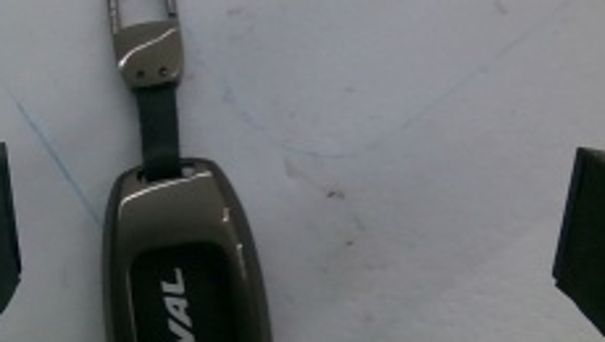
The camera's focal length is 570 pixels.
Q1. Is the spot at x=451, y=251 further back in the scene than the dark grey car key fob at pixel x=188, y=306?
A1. Yes.

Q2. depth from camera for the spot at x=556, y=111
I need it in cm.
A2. 18.8cm.

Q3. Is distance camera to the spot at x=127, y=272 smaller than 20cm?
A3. Yes.

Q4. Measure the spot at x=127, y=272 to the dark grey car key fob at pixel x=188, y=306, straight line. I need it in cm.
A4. 1.8cm.

